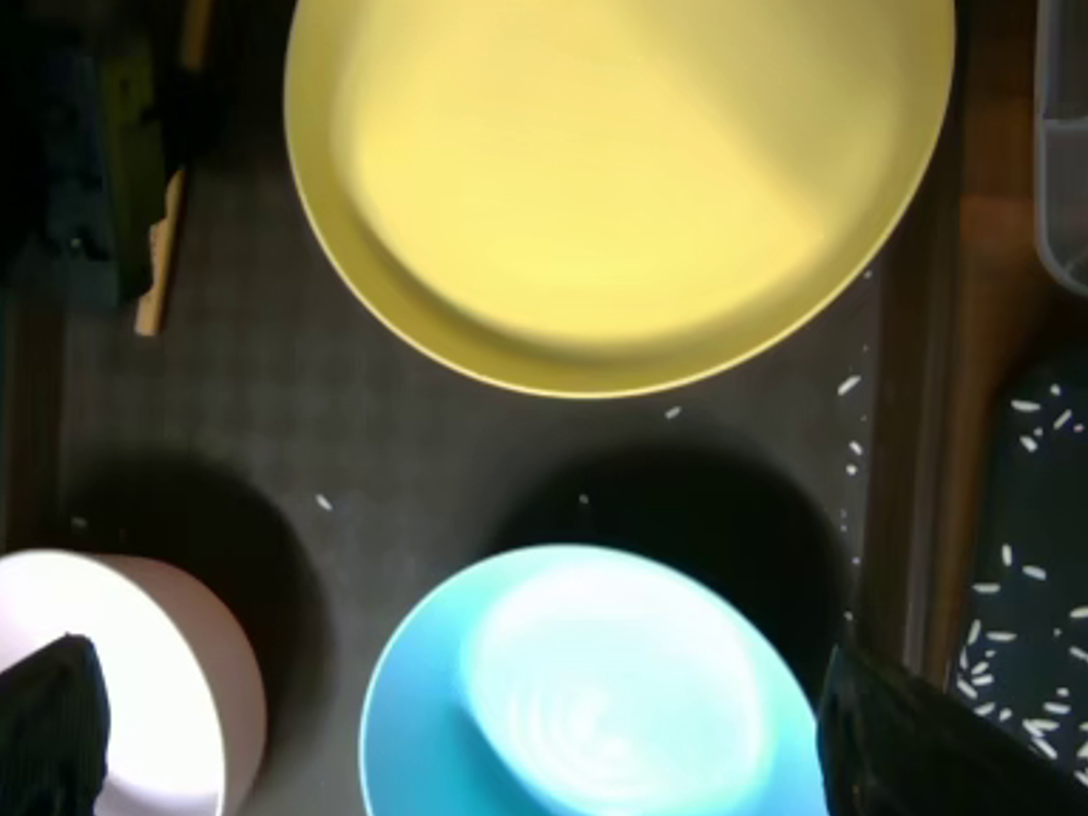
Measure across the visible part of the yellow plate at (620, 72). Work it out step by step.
True size ≈ 18.1 cm
Edges: (291, 136), (936, 136)
Size in the image = 936 − 291 = 645 px
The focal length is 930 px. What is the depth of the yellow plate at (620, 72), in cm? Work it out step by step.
Depth = focal length × true size / size in the image = 930 × 18.1 / 645 = 26.1 cm
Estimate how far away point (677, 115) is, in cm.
26.6
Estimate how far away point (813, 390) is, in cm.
25.5
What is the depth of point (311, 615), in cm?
30.5
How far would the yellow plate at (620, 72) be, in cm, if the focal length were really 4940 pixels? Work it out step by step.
Depth = focal length × true size / size in the image = 4940 × 18.1 / 645 = 138.6 cm
